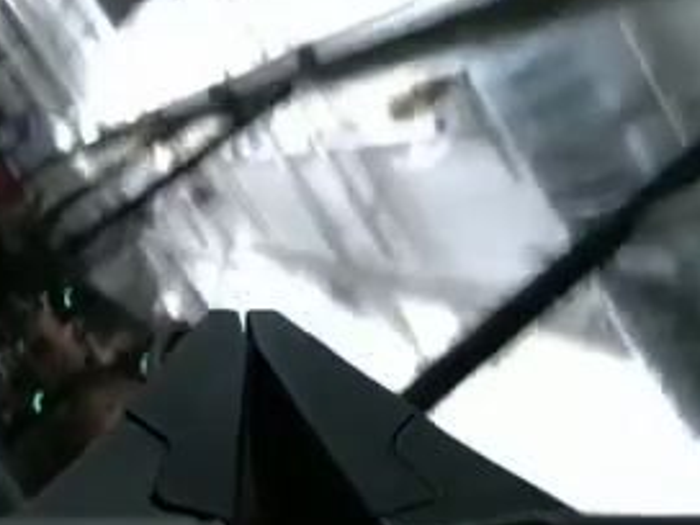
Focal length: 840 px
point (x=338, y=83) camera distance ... 3.024 meters
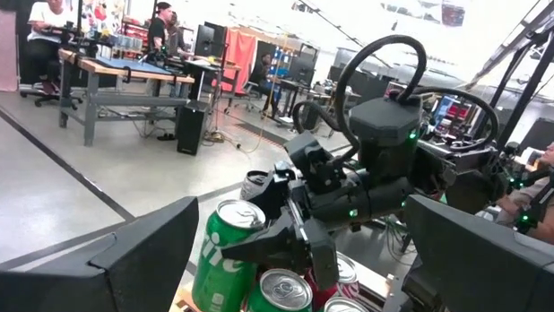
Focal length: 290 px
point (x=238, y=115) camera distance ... 5.788 meters
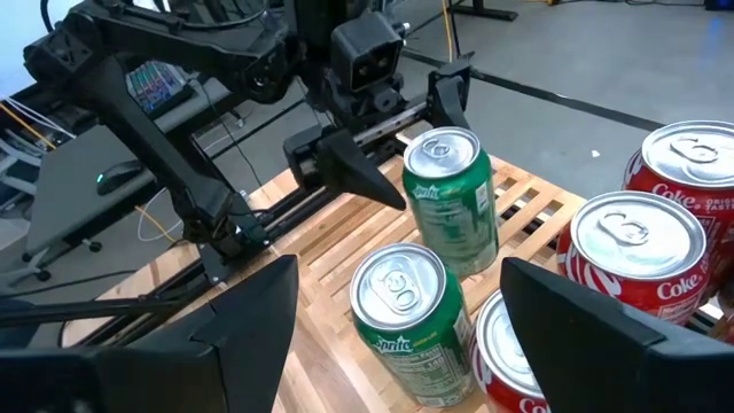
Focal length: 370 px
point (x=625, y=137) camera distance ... 1.700 meters
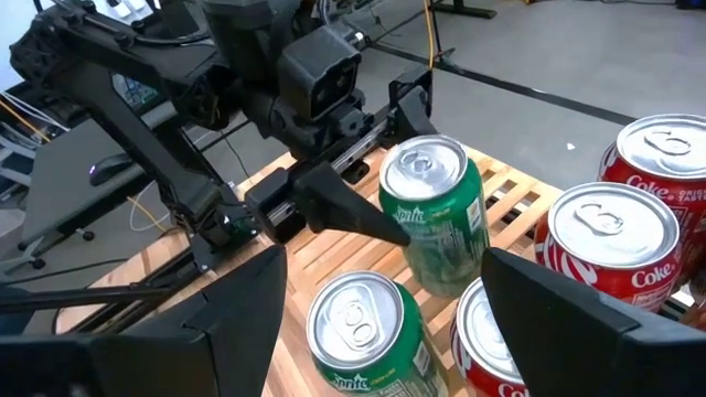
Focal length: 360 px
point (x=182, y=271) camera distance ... 0.663 meters
